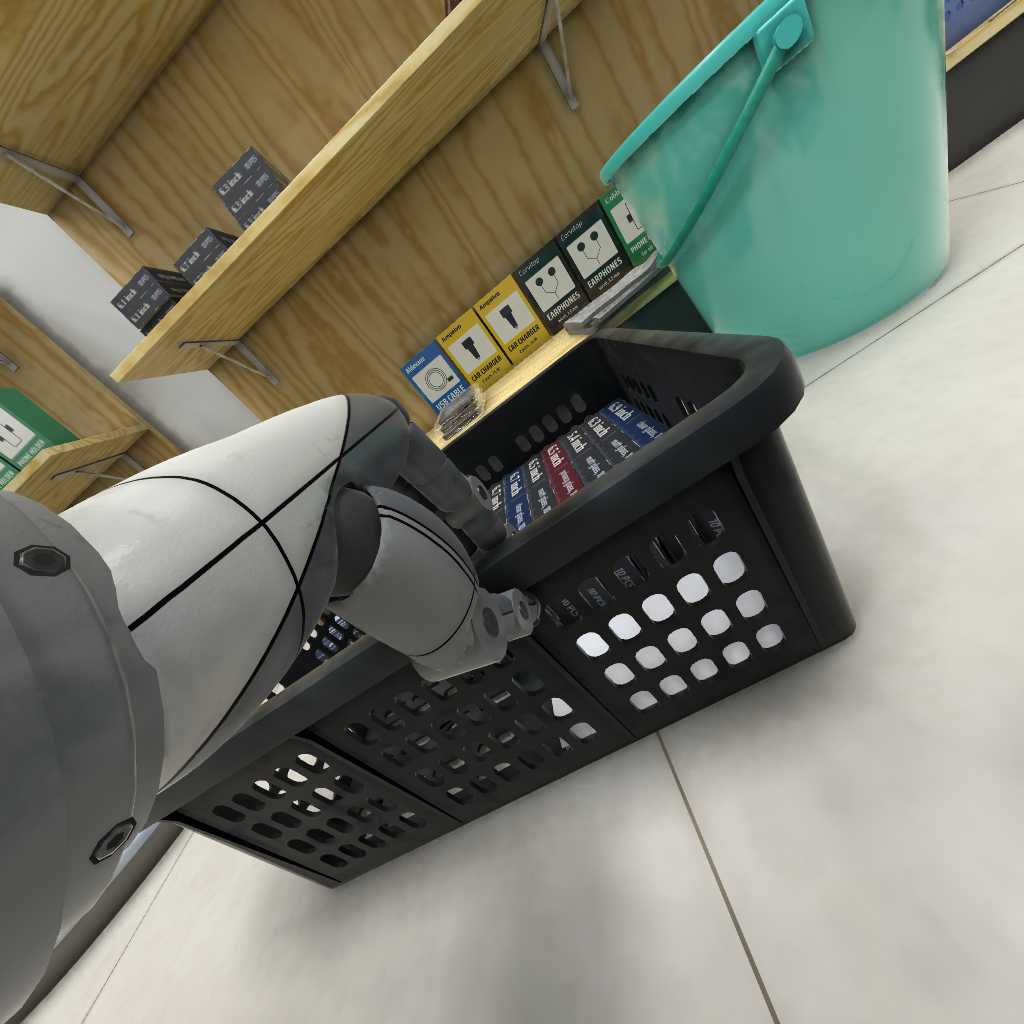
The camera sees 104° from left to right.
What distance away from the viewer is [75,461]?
2.748 ft

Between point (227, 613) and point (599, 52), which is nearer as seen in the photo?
point (227, 613)

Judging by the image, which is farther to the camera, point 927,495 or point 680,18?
point 680,18

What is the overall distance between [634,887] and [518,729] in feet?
0.284

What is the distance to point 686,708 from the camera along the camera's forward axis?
231 millimetres

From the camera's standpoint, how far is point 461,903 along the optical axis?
23.7 cm

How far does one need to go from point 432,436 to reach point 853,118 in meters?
0.744

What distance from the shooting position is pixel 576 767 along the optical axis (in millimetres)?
251

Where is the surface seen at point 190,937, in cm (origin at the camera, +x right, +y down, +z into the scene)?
(-29.0, 38.4, 36.3)

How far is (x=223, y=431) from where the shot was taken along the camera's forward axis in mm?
1034

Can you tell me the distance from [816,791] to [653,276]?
61.6 cm

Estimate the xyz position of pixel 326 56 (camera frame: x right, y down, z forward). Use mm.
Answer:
(-334, -819, 723)

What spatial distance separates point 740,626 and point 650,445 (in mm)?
116

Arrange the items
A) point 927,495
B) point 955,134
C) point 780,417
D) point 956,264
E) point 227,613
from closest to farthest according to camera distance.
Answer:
point 227,613, point 780,417, point 927,495, point 956,264, point 955,134

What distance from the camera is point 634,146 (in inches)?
14.65

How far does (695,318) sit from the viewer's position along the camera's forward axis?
620mm

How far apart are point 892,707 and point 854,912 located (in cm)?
8.3

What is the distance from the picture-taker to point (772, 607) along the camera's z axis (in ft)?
0.654

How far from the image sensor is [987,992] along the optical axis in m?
0.121

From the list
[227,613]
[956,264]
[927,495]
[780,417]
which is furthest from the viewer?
[956,264]

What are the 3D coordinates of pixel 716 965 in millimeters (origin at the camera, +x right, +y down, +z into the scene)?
(81, 179, 158)

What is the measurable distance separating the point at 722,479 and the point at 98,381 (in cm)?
133.2

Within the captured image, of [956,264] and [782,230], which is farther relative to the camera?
[956,264]
